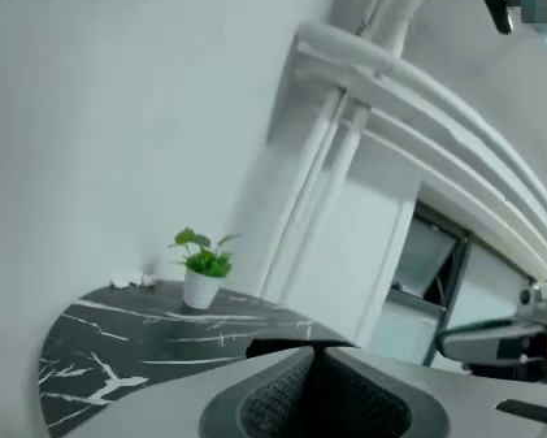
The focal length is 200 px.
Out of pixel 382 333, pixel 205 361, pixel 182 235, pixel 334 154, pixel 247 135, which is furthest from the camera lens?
pixel 382 333

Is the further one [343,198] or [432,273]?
[432,273]

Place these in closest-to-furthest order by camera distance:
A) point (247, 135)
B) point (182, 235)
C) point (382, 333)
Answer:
point (182, 235) < point (247, 135) < point (382, 333)

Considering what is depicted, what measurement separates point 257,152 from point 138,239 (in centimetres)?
87.6

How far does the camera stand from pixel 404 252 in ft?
4.764

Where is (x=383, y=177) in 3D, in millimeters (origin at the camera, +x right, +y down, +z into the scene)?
(729, -305, 1199)

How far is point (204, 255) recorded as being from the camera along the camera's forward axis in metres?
0.508

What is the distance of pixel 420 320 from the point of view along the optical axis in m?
1.284

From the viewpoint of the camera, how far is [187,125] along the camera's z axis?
53.6cm

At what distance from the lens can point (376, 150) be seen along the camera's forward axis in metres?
1.222

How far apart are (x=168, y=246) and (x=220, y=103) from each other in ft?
1.634

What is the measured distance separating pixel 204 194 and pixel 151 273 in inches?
13.90

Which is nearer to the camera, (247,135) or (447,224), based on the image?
(247,135)

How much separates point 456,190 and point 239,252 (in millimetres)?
1693

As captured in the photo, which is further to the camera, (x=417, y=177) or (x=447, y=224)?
(x=447, y=224)

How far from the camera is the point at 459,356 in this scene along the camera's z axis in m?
0.098

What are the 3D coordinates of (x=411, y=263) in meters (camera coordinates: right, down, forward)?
(1.215, 0.364, 1.441)

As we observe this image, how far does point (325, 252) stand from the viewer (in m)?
1.133

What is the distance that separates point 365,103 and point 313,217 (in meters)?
0.780

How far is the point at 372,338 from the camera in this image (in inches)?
51.03

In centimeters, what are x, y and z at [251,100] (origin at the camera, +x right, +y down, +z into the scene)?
(-10.9, -51.9, 83.5)

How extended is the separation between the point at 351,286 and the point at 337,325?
27.3 cm

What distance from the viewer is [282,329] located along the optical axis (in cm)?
53.7
